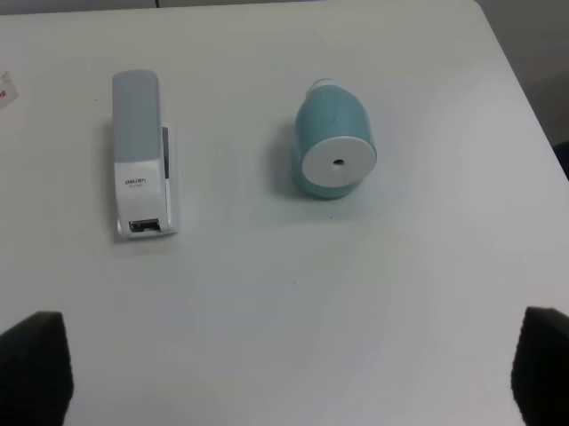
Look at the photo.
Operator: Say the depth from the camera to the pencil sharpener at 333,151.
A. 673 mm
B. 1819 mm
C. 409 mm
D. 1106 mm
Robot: C. 409 mm
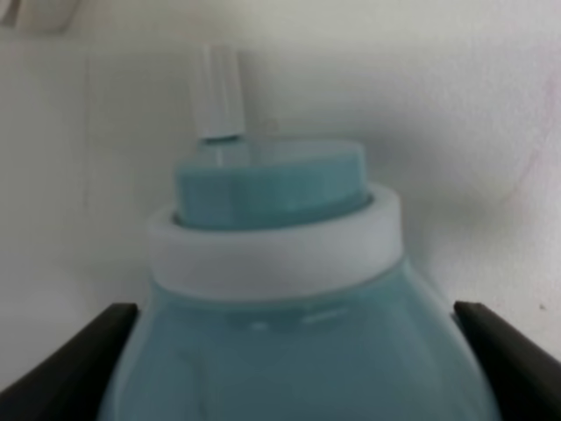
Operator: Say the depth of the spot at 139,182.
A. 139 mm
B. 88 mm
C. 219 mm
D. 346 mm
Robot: A. 139 mm
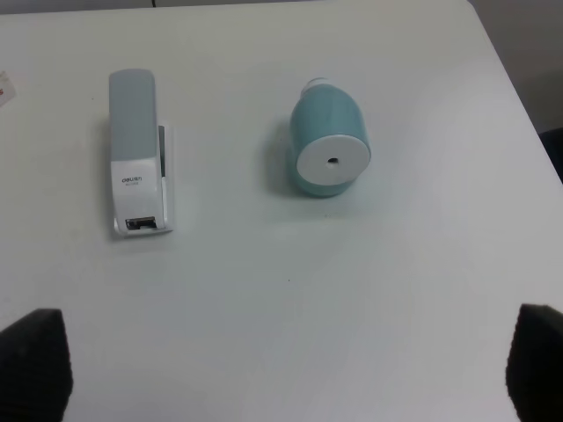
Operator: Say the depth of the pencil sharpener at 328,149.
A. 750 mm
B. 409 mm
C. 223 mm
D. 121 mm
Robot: B. 409 mm
